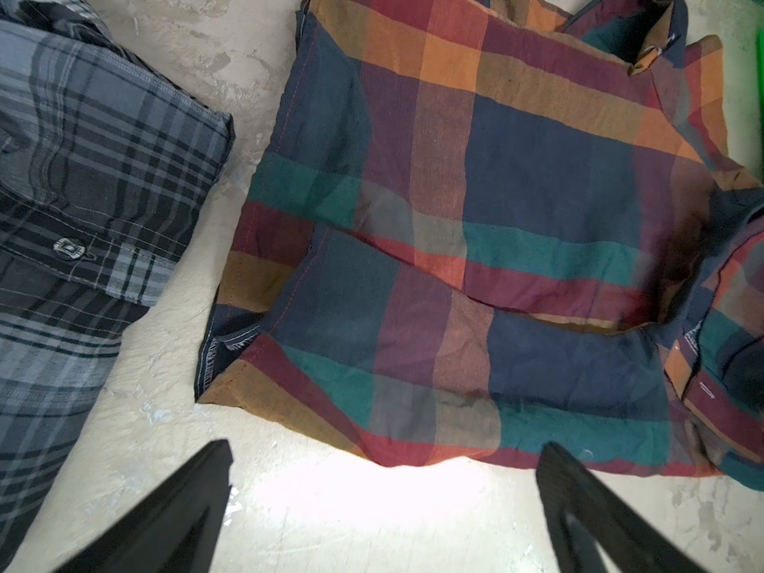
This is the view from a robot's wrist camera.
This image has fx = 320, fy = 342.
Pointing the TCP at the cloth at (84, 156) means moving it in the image up.
